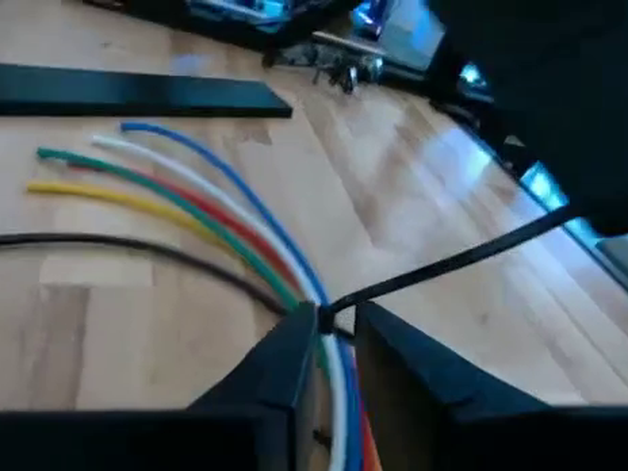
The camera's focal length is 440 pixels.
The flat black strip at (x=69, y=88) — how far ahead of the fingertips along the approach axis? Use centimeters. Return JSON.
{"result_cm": 21.0}

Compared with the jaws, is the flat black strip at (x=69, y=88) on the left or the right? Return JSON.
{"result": "left"}

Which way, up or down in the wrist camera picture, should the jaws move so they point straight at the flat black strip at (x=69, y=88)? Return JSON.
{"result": "up"}

